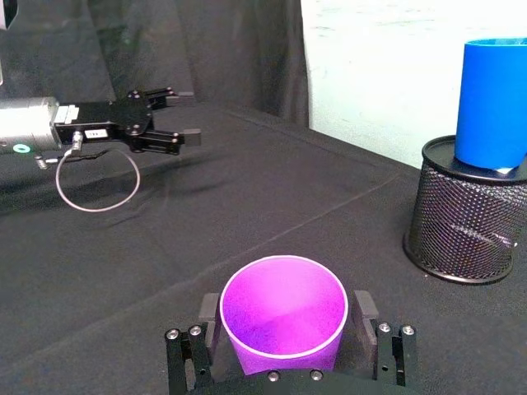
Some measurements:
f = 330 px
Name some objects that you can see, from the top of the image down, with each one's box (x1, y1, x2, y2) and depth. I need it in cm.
- blue cup: [455, 38, 527, 170]; 21.6 cm
- black mesh basket: [404, 137, 527, 284]; 23.8 cm

